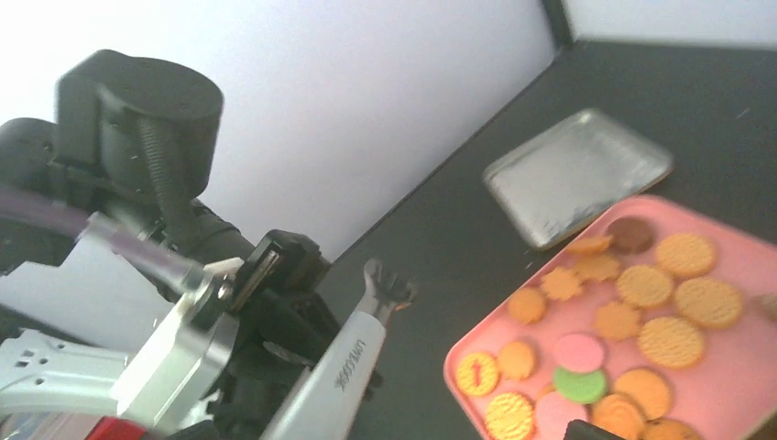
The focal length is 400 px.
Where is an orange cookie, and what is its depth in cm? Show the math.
Location: (670, 341)
Edges: (671, 316), (671, 368)
Span in pixels = 368 - 316 = 52 px
Actual span ≈ 4.5 cm
Depth = focal length · actual span / span in pixels = 400 · 4.5 / 52 = 34.6 cm
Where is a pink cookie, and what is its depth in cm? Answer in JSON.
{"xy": [578, 348], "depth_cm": 37.7}
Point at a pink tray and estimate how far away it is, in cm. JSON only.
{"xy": [727, 389], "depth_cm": 30.8}
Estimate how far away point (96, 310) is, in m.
0.632
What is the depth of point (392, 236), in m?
0.661
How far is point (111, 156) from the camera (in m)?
0.199
